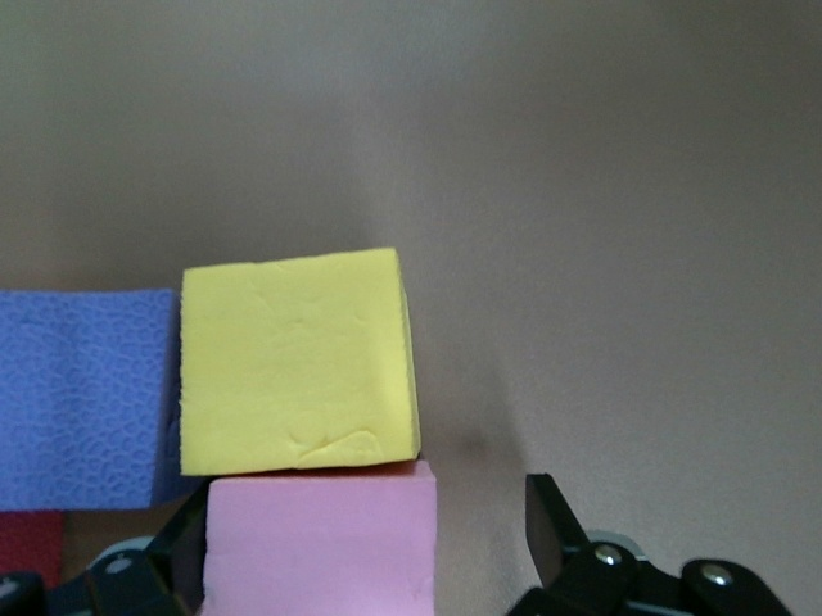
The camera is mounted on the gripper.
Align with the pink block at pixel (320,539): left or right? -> left
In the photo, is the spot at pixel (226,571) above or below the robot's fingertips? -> below
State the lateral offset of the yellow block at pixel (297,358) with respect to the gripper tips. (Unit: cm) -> left 2.2
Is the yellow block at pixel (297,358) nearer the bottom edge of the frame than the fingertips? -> no
